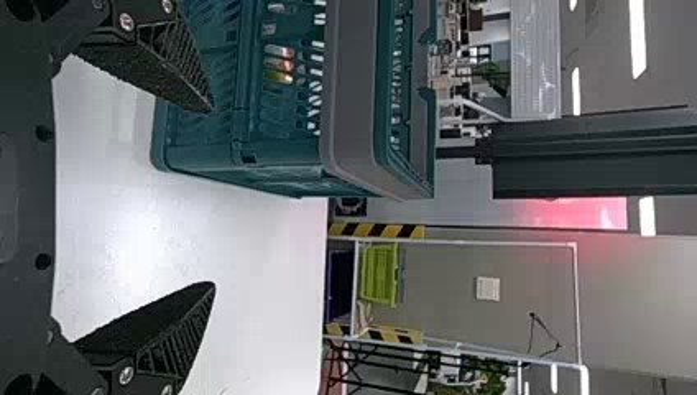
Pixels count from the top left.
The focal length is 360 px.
- Please report the distance between the lens and pixel x=567, y=361.
- Looks like 5.9 feet.
- How far apart, point to point, are pixel x=577, y=168 and pixel x=235, y=109?
- Roughly 4.7 feet.
- Not the pixel distance, the real one: how far is pixel x=533, y=341 from pixel x=567, y=361?
- Looks like 0.6 feet.
- distance camera pixel x=258, y=264
- 1.8 feet.
